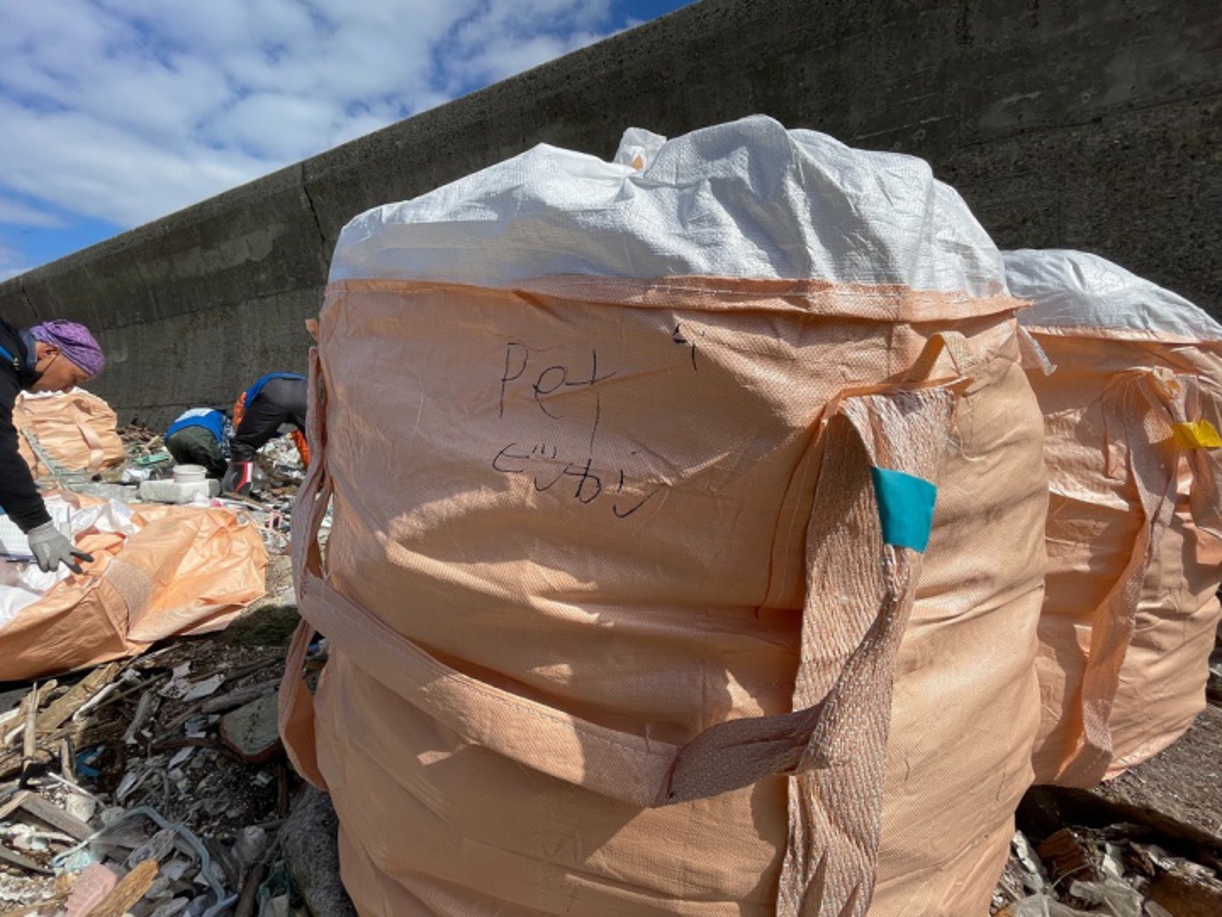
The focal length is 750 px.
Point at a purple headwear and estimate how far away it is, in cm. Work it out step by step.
Location: (72, 343)
Edges: (36, 325), (104, 364)
Apparent span = √((104 − 36)² + (364 − 325)²) = 78 px
True span ≈ 25.7 cm
Distance = focal length × true span ÷ apparent span = 750 × 25.7 ÷ 78 = 247.1 cm
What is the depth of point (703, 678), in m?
0.88
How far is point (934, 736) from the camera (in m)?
0.93
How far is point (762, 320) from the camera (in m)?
0.82
